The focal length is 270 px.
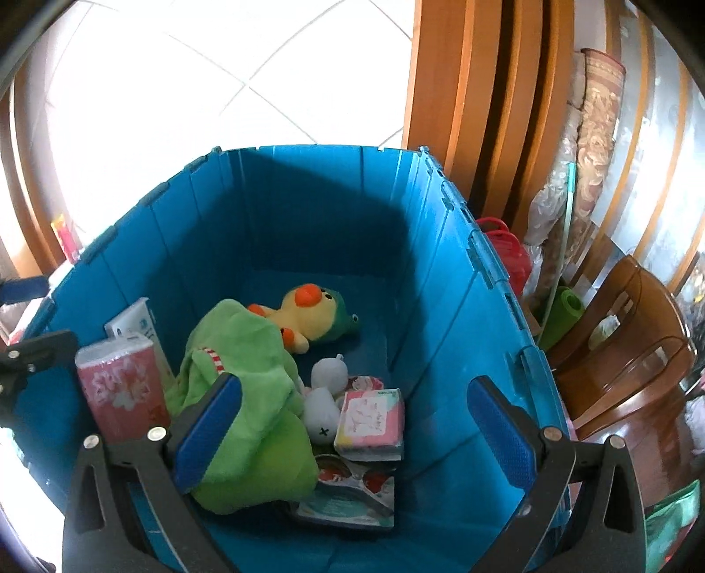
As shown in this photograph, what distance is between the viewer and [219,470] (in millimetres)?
157

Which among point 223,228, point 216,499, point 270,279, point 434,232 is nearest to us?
point 216,499

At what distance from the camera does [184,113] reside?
1.761ft

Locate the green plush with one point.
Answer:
(247, 396)

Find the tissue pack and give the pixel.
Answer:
[120, 392]

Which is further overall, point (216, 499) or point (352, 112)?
point (352, 112)

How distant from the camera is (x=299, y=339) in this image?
1.322 ft

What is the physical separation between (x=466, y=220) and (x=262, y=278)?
0.48 meters

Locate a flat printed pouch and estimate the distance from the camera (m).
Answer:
(347, 498), 0.234 m

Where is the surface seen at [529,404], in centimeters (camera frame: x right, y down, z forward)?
(8.8, 5.3, 10.6)

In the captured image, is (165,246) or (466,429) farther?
(165,246)

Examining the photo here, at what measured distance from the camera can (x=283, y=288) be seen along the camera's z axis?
0.57 m

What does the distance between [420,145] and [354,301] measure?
1.483 feet

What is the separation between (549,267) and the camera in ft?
2.93

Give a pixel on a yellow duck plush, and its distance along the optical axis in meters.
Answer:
[313, 318], 0.423 meters

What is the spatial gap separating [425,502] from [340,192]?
1.619ft

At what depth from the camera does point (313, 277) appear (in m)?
0.60

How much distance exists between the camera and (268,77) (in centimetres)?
52.4

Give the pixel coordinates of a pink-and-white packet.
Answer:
[370,418]

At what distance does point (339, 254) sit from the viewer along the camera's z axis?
1.885 ft

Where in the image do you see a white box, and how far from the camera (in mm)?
(136, 326), 237 mm

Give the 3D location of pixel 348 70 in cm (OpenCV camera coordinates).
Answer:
(-1.1, -60.8, 53.8)

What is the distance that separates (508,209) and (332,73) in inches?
27.21
